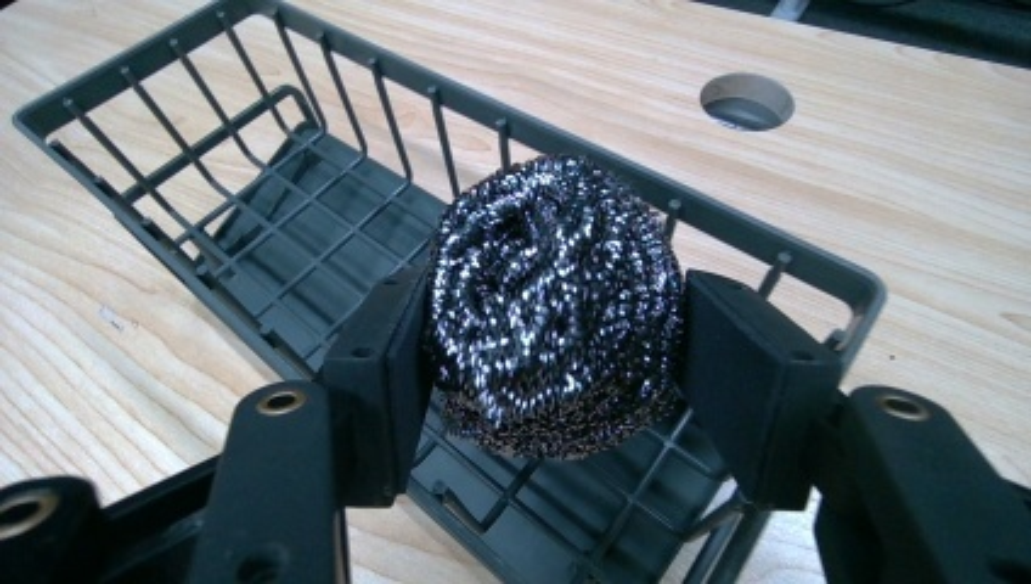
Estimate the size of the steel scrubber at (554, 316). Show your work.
True span ~ 5.4 cm
Edge pixels: (547, 455), (563, 156)
Span in the image = sqrt((563 - 547)**2 + (455 - 156)**2) = 299 px
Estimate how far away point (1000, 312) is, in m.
0.211
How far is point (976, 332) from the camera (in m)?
0.207
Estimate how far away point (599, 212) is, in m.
0.093
